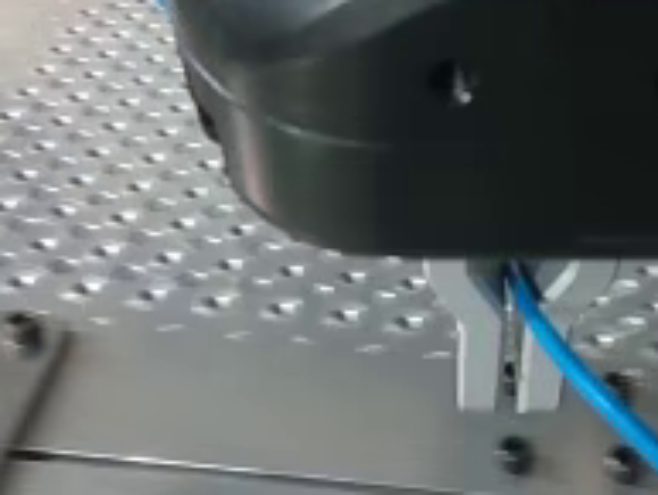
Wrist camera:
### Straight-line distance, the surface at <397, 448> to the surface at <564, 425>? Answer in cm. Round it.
Measured point to point, the surface at <397, 448> and the surface at <564, 425> are 5 centimetres apart.

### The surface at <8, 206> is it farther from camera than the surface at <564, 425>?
yes

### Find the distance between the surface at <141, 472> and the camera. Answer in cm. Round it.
The distance between the camera and the surface at <141, 472> comes out to 27 centimetres.

